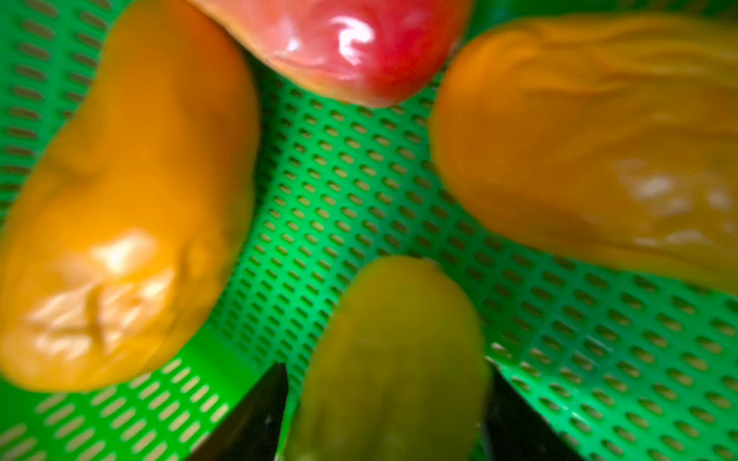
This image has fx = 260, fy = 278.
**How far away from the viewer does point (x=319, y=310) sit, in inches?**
roughly 5.0 in

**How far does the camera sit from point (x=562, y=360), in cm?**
roughly 9.7 cm

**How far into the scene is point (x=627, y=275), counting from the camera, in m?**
roughly 0.089 m

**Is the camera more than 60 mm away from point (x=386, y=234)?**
yes

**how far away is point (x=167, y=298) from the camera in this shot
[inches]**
roughly 3.6 in

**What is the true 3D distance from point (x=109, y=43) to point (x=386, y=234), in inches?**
roughly 4.4 in

